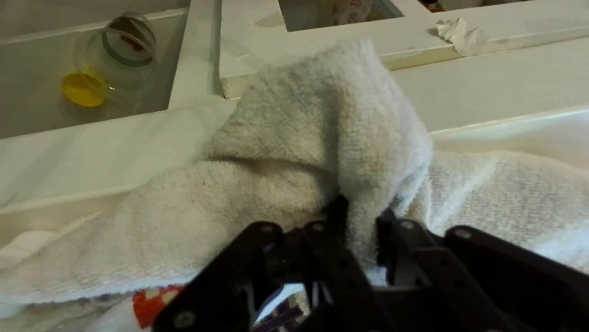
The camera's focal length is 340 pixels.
**Please tell me the depth of the cloth at 295,115 as seen from the camera. [cm]**
14.5

**Please tell me the depth of the surface at 357,106 as seen from the camera. [cm]**
13.6

**Please tell me the depth of the surface at 218,196 as seen from the camera. [cm]**
15.2

**Please tell me the depth of the surface at 379,22 as seen from the camera. [cm]**
29.3

**Please tell me the depth of the surface at 434,195 as seen from the camera. [cm]**
16.2

**Please tell me the depth of the surface at 206,73 as seen from the camera. [cm]**
28.5

